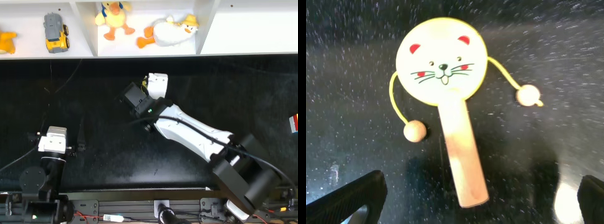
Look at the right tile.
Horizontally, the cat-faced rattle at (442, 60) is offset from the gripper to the left.
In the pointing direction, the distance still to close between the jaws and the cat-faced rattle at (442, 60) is 2.9 centimeters.
